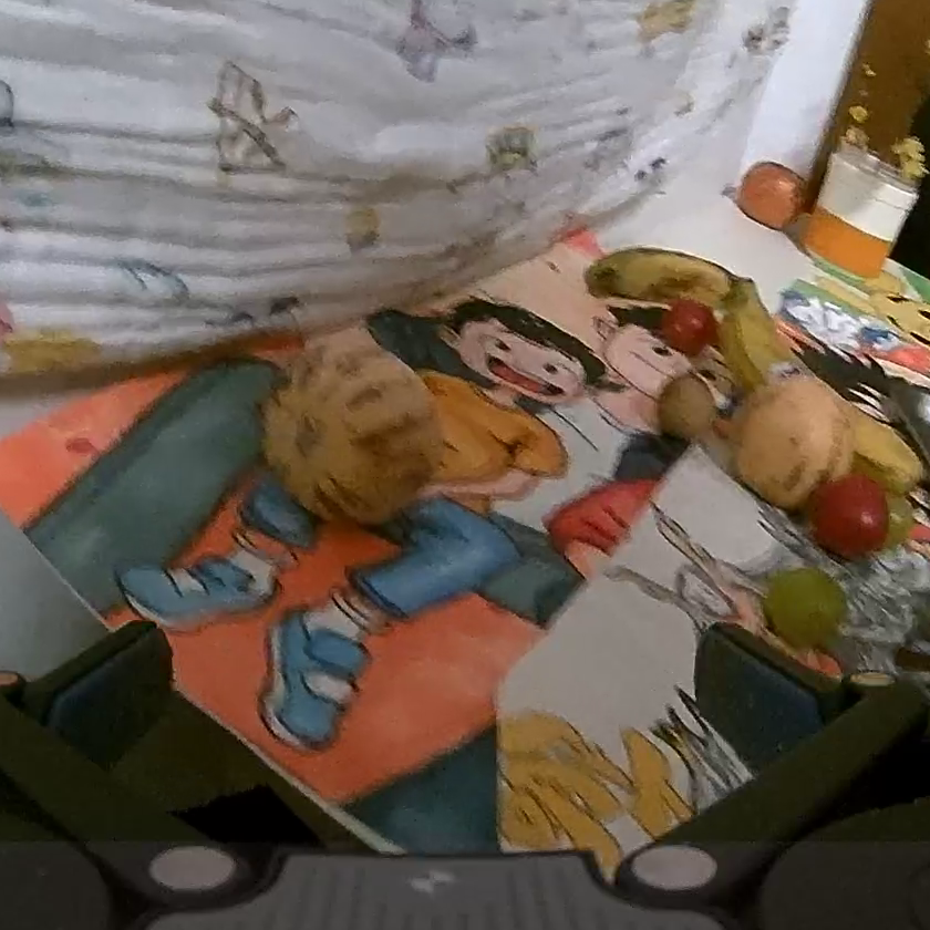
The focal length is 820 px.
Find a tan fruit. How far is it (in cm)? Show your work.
Pixel: (354, 440)
Edge pixels: (282, 373), (422, 493)
Size in pixels = √((422 − 282)² + (493 − 373)²) = 184 px
Real size ≈ 5.2 cm
Distance = focal length × real size ÷ size in pixels = 820 × 5.2 ÷ 184 = 23.2 cm
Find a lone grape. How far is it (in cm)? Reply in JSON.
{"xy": [805, 606], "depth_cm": 23.9}
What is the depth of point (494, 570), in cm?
24.1
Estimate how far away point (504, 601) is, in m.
0.230
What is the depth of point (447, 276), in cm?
34.0
